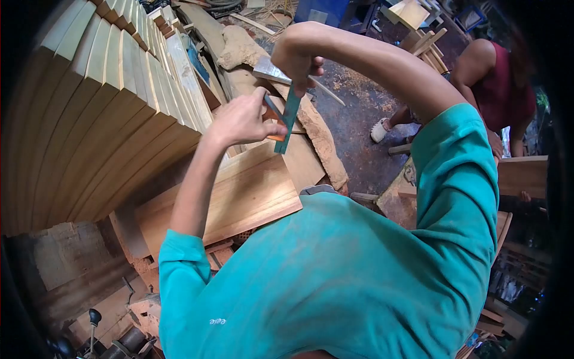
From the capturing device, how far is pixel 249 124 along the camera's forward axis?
0.26 meters

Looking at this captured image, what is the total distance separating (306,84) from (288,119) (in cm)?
8.5

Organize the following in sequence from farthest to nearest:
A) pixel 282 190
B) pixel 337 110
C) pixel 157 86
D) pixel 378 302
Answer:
pixel 337 110, pixel 282 190, pixel 157 86, pixel 378 302

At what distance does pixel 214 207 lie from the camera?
472mm

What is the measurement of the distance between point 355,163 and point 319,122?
49.4 centimetres

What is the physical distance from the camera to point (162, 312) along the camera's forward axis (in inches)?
8.06

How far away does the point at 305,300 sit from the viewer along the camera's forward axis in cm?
21.5

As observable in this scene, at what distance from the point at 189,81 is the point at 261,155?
14.95 inches

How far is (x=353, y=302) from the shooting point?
0.591 feet

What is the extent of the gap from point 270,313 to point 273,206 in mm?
297

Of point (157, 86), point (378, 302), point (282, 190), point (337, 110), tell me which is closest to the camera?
point (378, 302)

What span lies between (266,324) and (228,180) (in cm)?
36.5

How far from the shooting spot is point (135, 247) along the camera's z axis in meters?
0.51

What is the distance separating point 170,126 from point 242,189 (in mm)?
242

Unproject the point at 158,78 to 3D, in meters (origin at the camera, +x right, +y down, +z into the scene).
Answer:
(-0.254, -0.231, 0.271)

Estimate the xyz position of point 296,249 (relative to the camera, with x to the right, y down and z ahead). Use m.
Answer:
(0.035, 0.123, 0.358)

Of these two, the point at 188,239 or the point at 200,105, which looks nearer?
the point at 188,239

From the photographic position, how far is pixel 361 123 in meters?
1.34

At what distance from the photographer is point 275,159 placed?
1.570 feet

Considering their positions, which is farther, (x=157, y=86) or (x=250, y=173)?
(x=250, y=173)

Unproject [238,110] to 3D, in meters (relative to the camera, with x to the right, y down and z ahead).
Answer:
(-0.062, -0.119, 0.257)

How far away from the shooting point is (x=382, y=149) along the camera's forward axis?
1355 millimetres

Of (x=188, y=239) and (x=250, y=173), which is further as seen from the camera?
(x=250, y=173)
